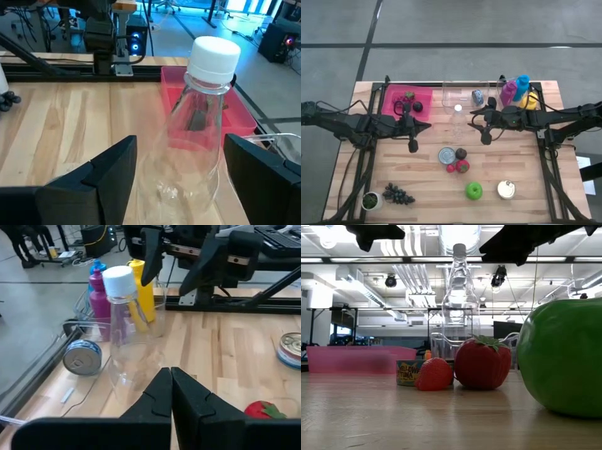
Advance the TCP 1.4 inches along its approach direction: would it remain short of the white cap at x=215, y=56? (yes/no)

No

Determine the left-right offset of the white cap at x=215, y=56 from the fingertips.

Right 0.7 inches

